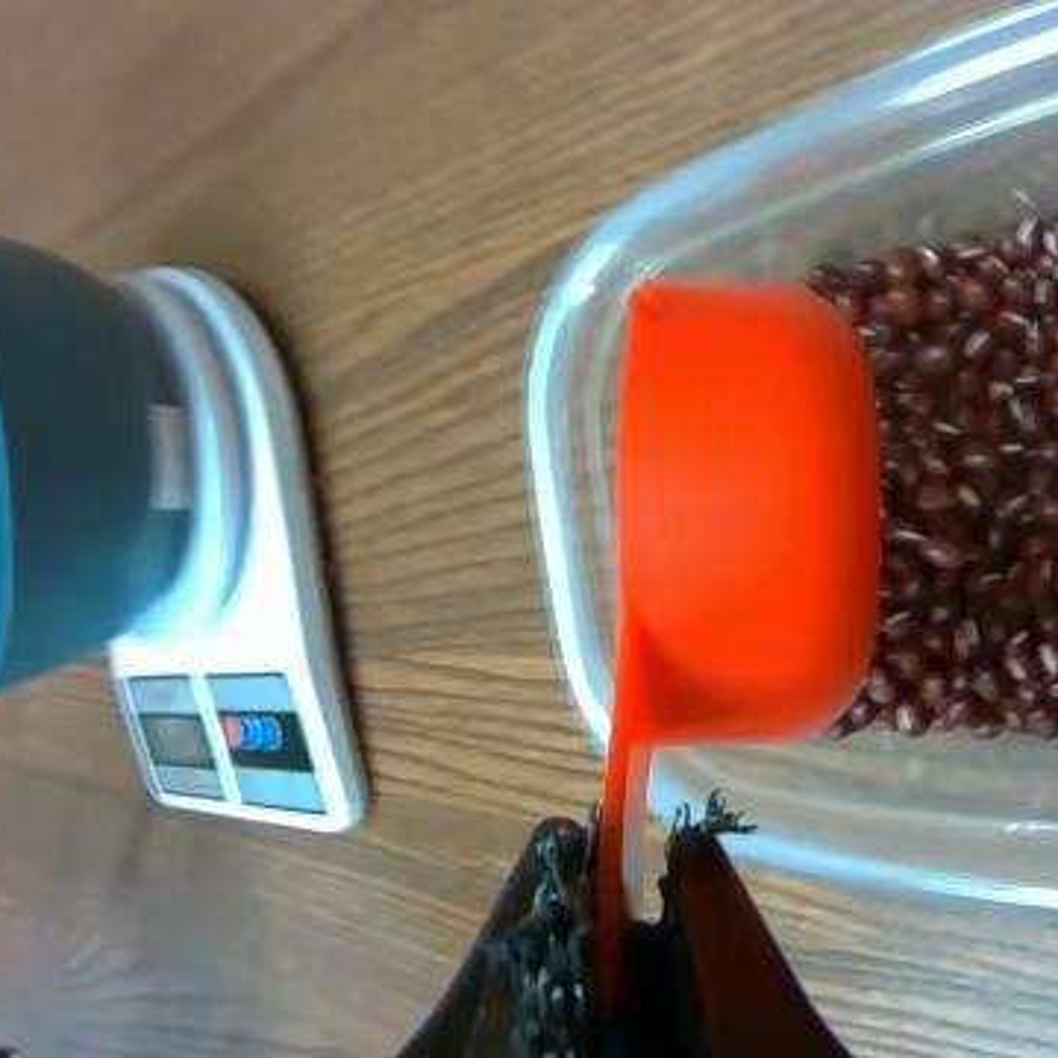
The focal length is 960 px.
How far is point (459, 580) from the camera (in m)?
0.308
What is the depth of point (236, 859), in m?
0.421
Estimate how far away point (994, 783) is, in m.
0.194
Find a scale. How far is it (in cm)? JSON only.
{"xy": [224, 662], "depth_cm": 36.3}
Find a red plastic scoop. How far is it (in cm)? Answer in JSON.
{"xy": [745, 409], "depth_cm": 8.9}
